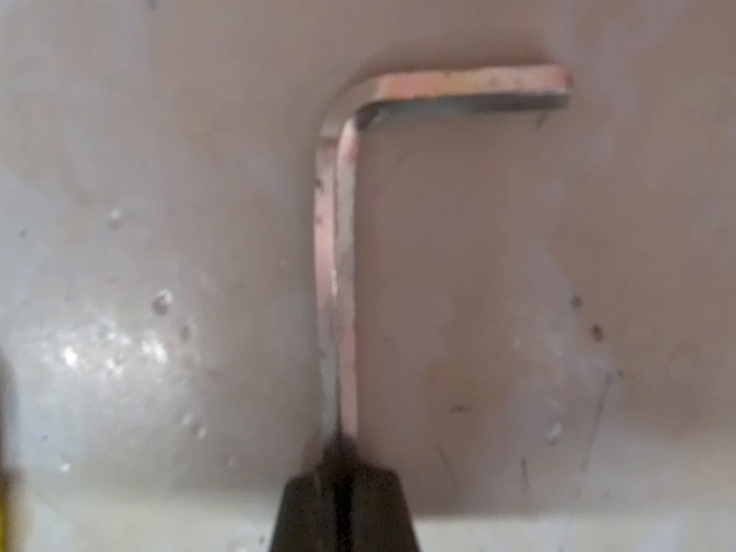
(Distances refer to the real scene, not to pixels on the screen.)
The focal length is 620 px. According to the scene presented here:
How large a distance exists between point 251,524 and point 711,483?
0.072m

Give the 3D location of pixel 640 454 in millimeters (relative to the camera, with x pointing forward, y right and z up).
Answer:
(103, 41, -24)

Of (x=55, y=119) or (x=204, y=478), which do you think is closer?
(x=55, y=119)

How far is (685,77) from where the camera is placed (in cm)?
7.9

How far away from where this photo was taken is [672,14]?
0.249 ft

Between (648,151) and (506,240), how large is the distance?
21mm

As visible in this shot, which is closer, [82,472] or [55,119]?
[55,119]

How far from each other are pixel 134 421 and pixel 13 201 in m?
0.036

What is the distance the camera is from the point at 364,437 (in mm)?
99

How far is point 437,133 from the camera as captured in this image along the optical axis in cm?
8.1

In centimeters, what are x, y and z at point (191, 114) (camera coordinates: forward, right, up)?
(7.8, -2.3, 2.0)

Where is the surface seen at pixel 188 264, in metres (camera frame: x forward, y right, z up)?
(0.087, -0.025, 0.002)

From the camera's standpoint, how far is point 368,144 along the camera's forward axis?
0.265 ft

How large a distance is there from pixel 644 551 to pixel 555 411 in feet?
0.098

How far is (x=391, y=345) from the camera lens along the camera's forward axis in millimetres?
93

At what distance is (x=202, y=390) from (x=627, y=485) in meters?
0.067

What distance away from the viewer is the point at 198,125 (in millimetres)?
79

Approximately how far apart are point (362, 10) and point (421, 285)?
0.036m

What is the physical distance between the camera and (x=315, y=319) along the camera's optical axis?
0.298 ft

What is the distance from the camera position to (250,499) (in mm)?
104
